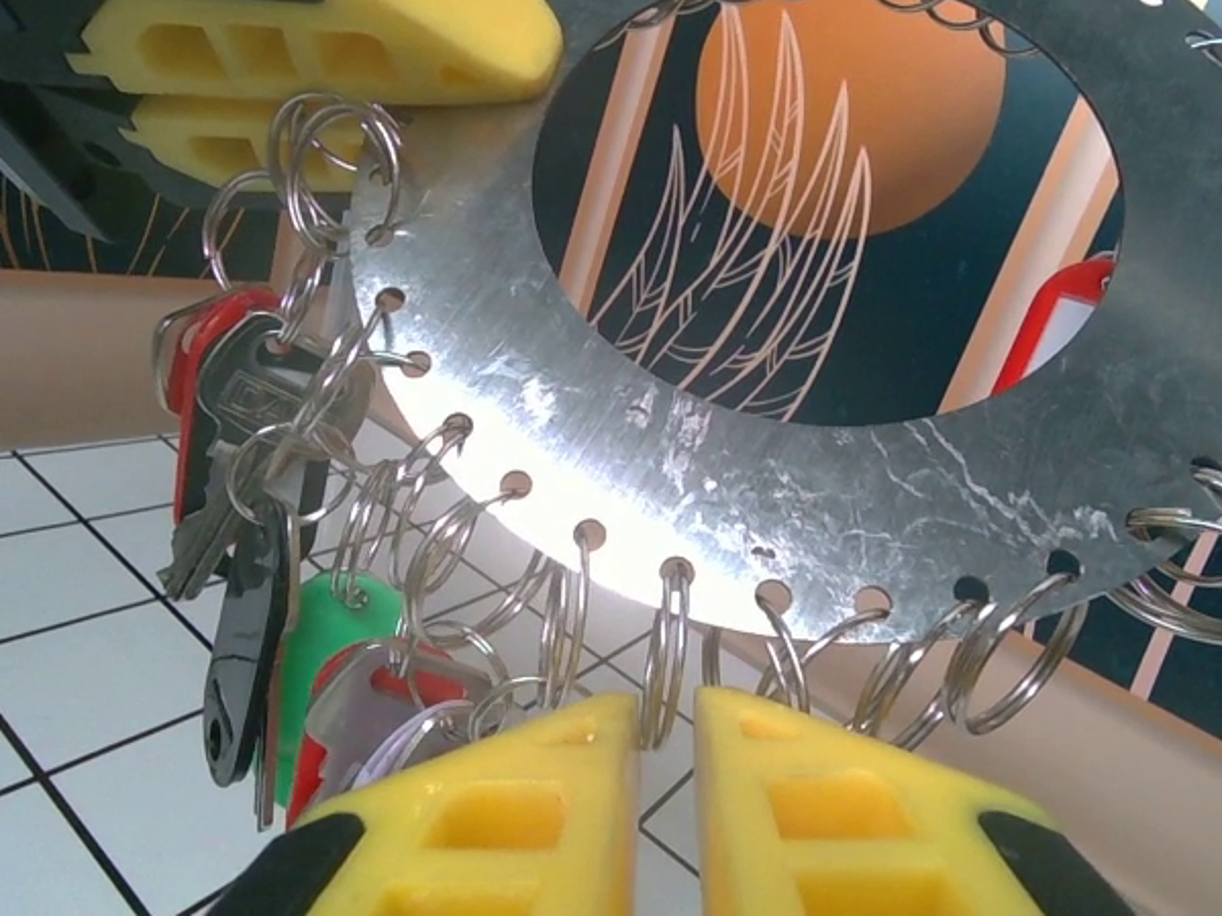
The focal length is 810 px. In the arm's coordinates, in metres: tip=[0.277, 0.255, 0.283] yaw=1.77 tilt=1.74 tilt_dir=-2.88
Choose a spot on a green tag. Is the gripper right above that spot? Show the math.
Green tag: at (329, 629)
Spot straight below the gripper: (670, 732)
Error right in the picture ≈ -0.048 m
Error up in the picture ≈ 0.026 m
Picture right, in the arm's axes = (cos(yaw), sin(yaw)) = (cos(1.77), sin(1.77)) = (-0.198, 0.980)
Picture up, in the arm's axes = (-sin(yaw), cos(yaw)) = (-0.980, -0.198)
Move = error right × picture right + error up × picture up = -0.048 × (-0.198, 0.980) + 0.026 × (-0.980, -0.198) = (-0.016, -0.052) m
New position = tip + move = (0.277, 0.255) + (-0.016, -0.052) = (0.261, 0.203) m
Distance to move = √((-0.016)² + (-0.052)²) = 0.054 m
Lined up (within 0.02 m)? 0.054 ≥ 0.02, so no
